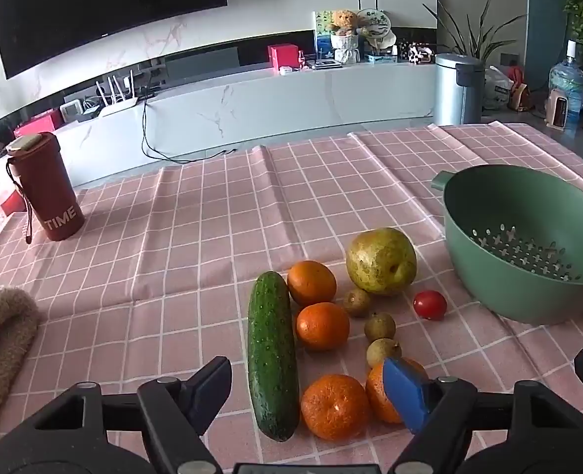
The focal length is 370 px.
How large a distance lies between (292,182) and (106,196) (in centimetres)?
31.9

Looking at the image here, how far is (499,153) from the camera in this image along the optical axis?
0.558 metres

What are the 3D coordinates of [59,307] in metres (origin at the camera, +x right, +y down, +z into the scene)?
(-0.268, 0.074, 0.359)

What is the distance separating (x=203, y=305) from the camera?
1.121 ft

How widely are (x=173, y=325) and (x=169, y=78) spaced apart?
1764mm

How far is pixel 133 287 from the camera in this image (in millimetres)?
369

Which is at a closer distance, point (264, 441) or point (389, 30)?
point (264, 441)

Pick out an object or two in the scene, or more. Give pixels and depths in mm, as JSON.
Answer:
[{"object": "pink checked tablecloth", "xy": [186, 242], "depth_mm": 431}, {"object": "green colander", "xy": [533, 242], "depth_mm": 360}, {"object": "yellow-green pear", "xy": [382, 262], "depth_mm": 291}, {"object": "red cup marked TIME", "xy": [45, 187], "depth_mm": 435}, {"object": "white TV bench", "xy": [255, 98], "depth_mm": 1643}, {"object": "cherry tomato", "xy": [430, 305], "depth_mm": 290}]

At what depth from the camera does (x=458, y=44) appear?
1.764 meters

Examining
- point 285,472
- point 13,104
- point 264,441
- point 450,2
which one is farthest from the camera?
point 450,2

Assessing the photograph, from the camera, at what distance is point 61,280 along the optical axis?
1.323 feet

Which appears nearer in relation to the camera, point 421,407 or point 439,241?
point 421,407

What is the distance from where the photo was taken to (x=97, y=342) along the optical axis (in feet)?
1.039

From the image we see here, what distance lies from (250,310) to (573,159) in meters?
0.653

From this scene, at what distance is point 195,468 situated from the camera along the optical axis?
58 mm

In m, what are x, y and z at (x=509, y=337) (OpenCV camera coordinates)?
(0.187, 0.082, 0.268)

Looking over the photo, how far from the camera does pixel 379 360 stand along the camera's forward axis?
0.827 ft

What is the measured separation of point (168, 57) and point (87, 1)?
548 mm
